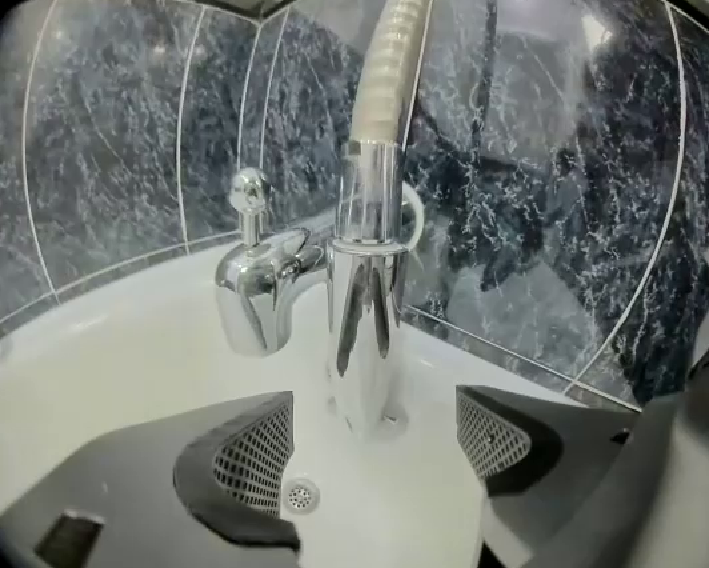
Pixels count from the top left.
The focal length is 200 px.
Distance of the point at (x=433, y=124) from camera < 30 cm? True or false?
true
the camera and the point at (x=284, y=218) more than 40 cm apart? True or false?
false
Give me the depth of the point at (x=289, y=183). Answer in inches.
about 10 in
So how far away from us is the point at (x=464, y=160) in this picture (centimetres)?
about 13 cm
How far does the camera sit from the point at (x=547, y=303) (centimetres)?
about 12 cm
